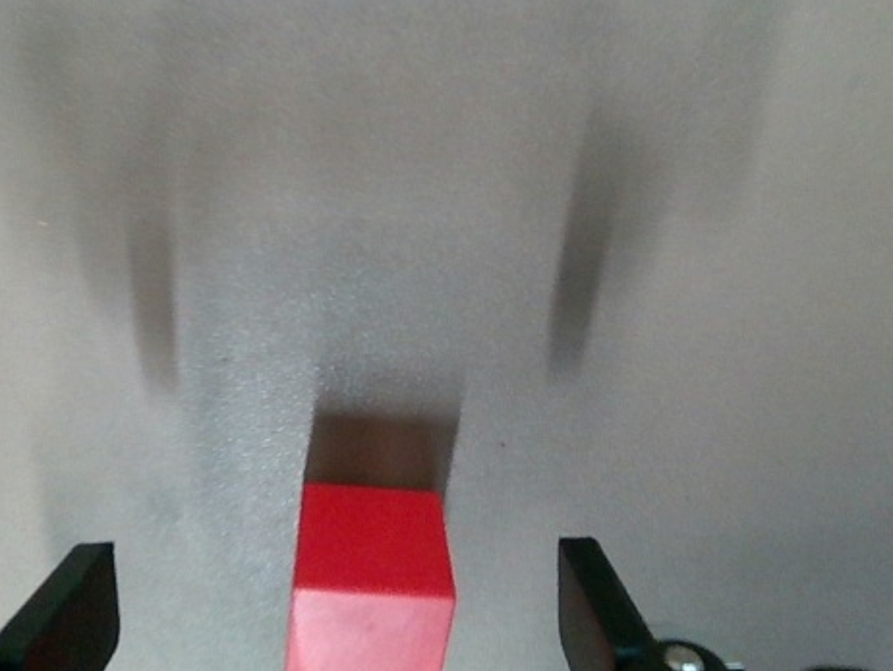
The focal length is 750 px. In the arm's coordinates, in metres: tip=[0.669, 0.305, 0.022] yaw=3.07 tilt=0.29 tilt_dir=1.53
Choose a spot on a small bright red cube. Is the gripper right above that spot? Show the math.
Small bright red cube: at (374, 592)
Spot straight below the gripper: (337, 552)
Gap right in the image ≈ 0.007 m
Gap up in the image ≈ -0.003 m
Image right, in the arm's axes = (cos(yaw), sin(yaw)) = (cos(3.07), sin(3.07)) = (-0.997, 0.072)
Image up, in the arm's axes = (-sin(yaw), cos(yaw)) = (-0.072, -0.997)
Move = gap right × image right + gap up × image up = 0.007 × (-0.997, 0.072) + (-0.003) × (-0.072, -0.997) = (-0.007, 0.003) m
New position = tip + move = (0.669, 0.305) + (-0.007, 0.003) = (0.662, 0.308) m
Distance to move = √((-0.007)² + 0.003²) = 0.008 m
Lined up (within 0.02 m)? 0.008 < 0.02, so yes
